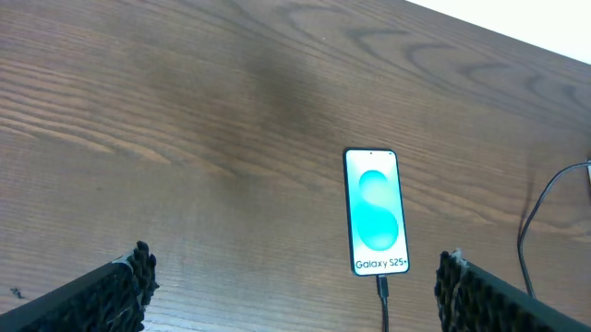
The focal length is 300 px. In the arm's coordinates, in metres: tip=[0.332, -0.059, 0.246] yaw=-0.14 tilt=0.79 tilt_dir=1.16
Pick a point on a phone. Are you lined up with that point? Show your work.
Phone: at (379, 245)
Spot straight below the gripper: (236, 261)
Offset right in the image ≈ 0.171 m
Offset up in the image ≈ 0.020 m
Image right, in the arm's axes = (cos(yaw), sin(yaw)) = (cos(-0.14), sin(-0.14)) = (0.990, -0.140)
Image up, in the arm's axes = (-sin(yaw), cos(yaw)) = (0.140, 0.990)
Move = offset right × image right + offset up × image up = 0.171 × (0.990, -0.140) + 0.020 × (0.140, 0.990) = (0.172, -0.004) m
New position = tip + move = (0.332, -0.059) + (0.172, -0.004) = (0.504, -0.063) m
Distance to move = √(0.172² + (-0.004)²) = 0.172 m
Lined up (within 0.02 m)? 0.172 ≥ 0.02, so no
